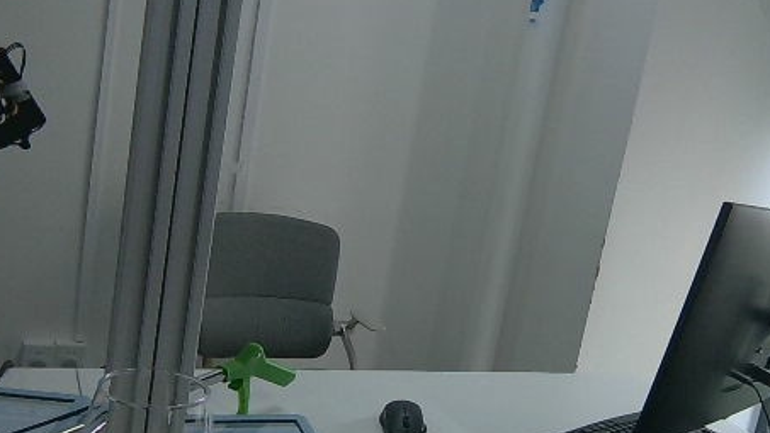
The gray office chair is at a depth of 239.3cm.
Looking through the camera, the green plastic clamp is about 115.1cm away.
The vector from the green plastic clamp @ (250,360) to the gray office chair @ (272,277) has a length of 127.0cm.
